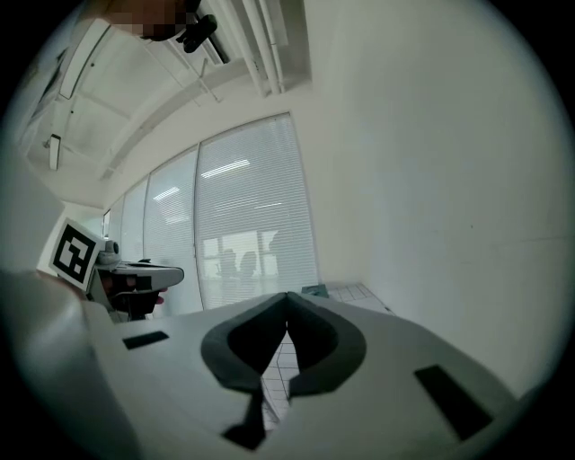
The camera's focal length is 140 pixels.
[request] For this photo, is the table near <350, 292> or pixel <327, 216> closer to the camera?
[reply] The table near <350, 292>.
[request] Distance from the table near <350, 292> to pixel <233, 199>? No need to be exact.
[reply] 109 cm.
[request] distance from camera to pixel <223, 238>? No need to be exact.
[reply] 105 cm.
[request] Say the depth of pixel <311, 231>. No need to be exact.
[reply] 94 cm.
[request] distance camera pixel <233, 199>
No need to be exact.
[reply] 106 cm.
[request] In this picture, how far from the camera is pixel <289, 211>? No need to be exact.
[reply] 98 cm.
